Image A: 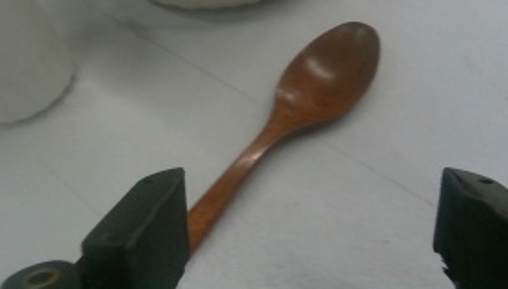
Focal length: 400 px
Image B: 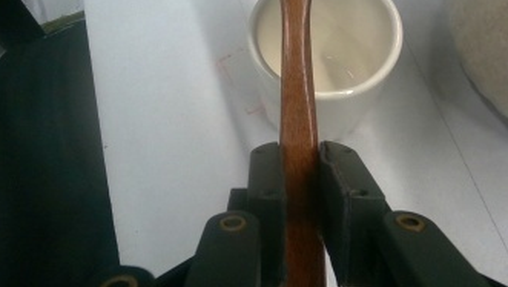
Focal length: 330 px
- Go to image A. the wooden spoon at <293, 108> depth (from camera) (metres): 0.19
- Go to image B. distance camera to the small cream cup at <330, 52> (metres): 0.19
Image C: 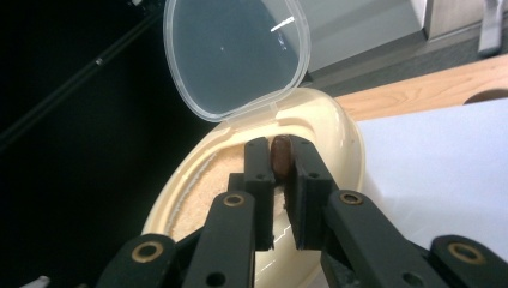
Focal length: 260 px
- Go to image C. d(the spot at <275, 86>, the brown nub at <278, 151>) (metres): 0.12
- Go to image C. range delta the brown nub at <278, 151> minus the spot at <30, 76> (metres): -0.85
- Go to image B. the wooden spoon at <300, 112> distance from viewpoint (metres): 0.09
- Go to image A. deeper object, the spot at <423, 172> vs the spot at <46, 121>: spot at <46, 121>
